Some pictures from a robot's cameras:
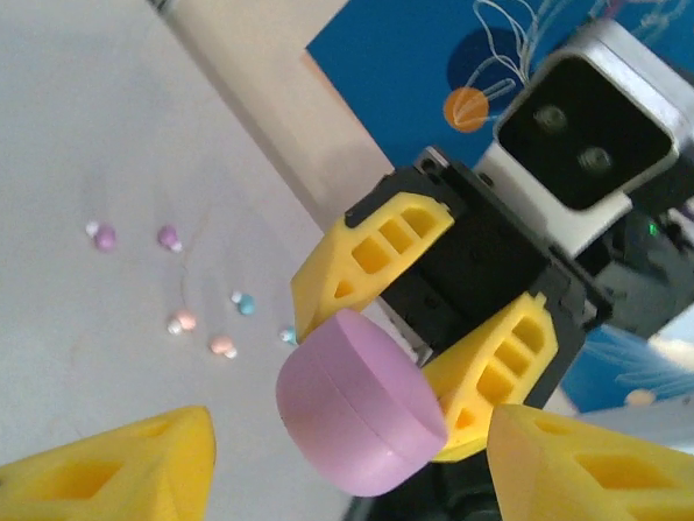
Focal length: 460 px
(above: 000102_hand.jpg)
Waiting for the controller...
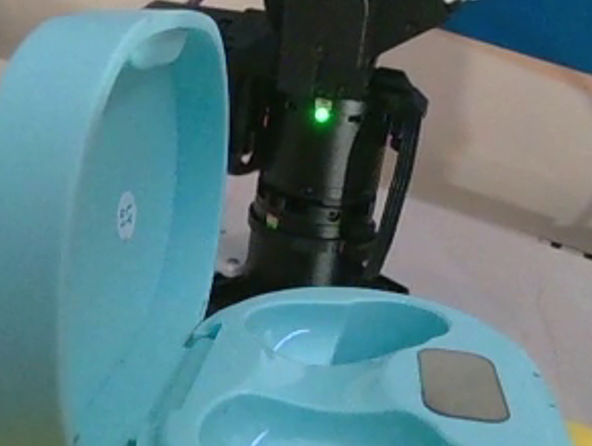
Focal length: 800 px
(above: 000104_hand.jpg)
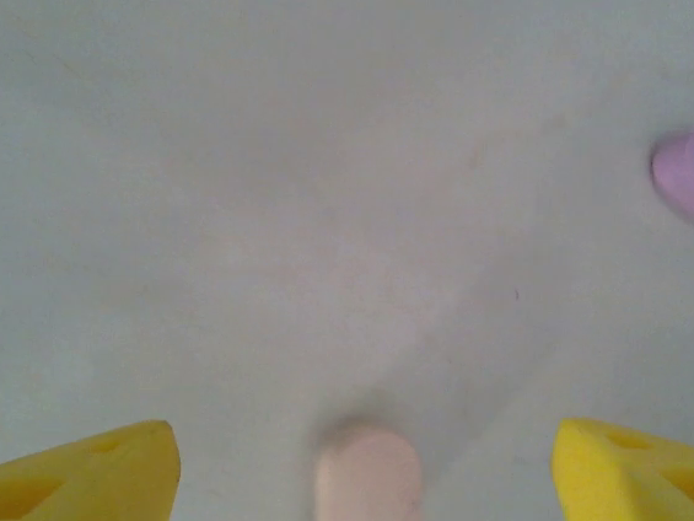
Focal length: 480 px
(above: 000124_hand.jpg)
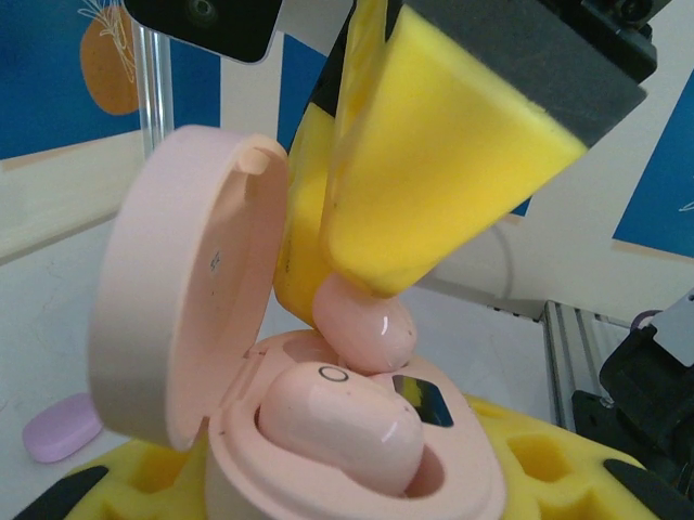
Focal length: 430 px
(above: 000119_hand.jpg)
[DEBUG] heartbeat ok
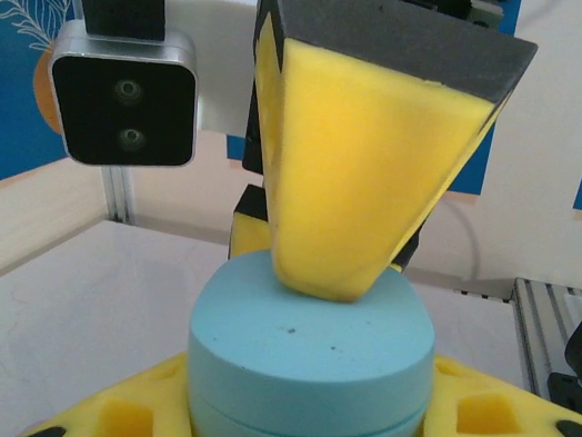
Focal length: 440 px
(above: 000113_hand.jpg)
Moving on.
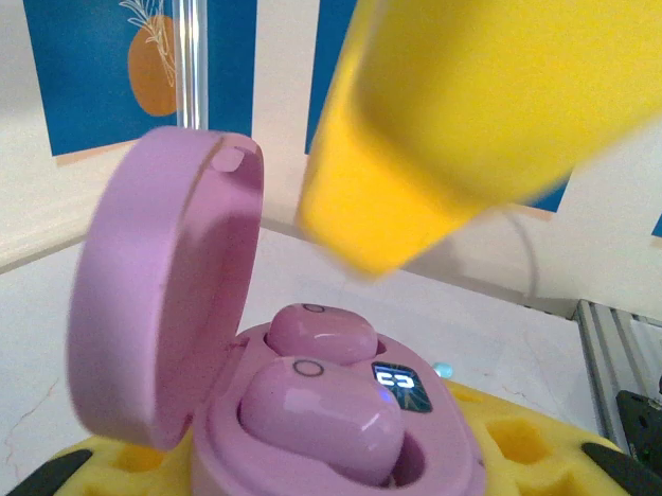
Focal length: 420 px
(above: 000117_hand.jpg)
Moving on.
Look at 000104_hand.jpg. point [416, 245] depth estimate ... 0.632 metres.
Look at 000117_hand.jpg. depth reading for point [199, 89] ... 0.765 metres.
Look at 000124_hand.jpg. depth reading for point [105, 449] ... 0.081 metres.
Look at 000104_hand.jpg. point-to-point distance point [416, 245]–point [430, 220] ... 0.041 metres.
